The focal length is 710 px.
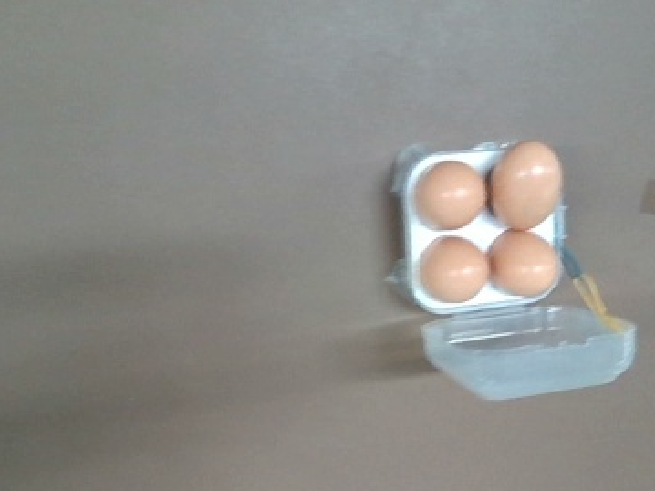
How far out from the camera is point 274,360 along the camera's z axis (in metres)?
0.47

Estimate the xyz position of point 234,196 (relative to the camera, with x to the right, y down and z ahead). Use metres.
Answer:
(-0.057, -0.030, 0.446)

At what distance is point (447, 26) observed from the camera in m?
0.45

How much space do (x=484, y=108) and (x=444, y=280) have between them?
12.1 cm

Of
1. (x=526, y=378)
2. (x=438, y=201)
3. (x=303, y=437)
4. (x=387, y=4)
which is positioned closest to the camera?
(x=526, y=378)

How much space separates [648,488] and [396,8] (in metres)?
0.41

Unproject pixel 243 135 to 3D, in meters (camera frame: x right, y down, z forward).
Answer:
(-0.051, -0.066, 0.441)

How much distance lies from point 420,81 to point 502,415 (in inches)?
9.50

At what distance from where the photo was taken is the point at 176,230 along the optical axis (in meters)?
0.44

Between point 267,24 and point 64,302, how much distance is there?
207 mm

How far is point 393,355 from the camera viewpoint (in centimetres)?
48.1

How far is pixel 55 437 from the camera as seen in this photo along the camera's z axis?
448 millimetres

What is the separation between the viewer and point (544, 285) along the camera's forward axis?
16.94 inches

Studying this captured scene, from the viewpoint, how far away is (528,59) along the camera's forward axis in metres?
0.47

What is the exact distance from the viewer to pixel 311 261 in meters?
0.46

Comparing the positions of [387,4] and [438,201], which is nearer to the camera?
[438,201]

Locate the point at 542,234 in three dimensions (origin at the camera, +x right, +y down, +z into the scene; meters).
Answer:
(0.135, -0.006, 0.442)

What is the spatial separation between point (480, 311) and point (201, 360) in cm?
18.2

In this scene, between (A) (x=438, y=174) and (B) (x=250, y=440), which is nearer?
(A) (x=438, y=174)

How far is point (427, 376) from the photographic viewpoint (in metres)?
0.49

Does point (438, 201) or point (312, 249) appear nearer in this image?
point (438, 201)

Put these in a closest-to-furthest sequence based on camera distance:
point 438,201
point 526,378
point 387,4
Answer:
point 526,378, point 438,201, point 387,4

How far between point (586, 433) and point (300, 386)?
225 mm
